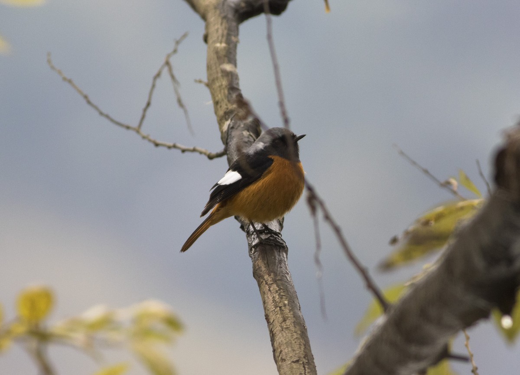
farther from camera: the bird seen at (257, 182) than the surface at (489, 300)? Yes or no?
yes
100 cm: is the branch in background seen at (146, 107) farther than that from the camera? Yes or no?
no
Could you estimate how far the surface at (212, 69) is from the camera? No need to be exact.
62 cm
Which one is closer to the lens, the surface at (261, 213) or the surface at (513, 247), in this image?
the surface at (513, 247)
